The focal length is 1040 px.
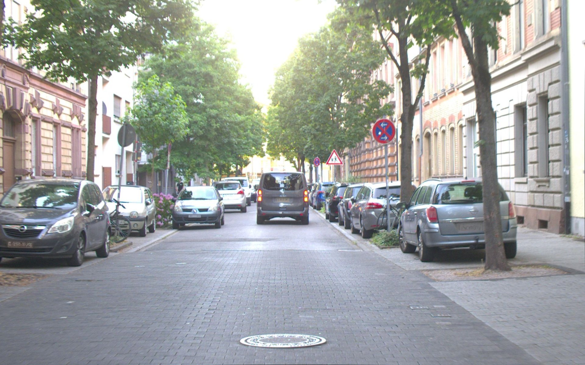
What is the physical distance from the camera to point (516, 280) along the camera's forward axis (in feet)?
49.0

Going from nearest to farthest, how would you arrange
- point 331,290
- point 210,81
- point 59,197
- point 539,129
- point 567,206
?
point 331,290, point 59,197, point 567,206, point 539,129, point 210,81

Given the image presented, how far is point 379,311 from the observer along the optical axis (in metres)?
11.7

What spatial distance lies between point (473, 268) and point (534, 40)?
1262 cm

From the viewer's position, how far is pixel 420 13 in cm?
1576

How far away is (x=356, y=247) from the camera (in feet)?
80.6

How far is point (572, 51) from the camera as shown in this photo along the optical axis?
79.4 feet

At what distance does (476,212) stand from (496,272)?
2.34 m

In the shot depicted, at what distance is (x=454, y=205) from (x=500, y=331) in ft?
26.1

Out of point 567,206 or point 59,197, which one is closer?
point 59,197

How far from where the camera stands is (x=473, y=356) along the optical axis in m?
8.78

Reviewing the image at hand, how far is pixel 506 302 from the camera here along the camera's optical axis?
12.3 metres

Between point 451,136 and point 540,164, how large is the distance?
1607 cm

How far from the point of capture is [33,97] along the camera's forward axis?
109 ft

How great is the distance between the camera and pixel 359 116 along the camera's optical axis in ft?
162

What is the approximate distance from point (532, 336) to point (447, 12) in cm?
677

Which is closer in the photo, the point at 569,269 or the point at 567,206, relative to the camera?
the point at 569,269

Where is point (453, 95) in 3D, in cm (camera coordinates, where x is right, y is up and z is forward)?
(654, 331, 4183)

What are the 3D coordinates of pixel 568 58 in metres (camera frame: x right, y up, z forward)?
(6.48, 2.79, 24.35)

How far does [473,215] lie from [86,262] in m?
6.85

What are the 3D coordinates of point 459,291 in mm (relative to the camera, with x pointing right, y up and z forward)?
(2210, -1469, 13651)

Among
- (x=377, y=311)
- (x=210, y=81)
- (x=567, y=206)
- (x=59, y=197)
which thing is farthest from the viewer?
(x=210, y=81)
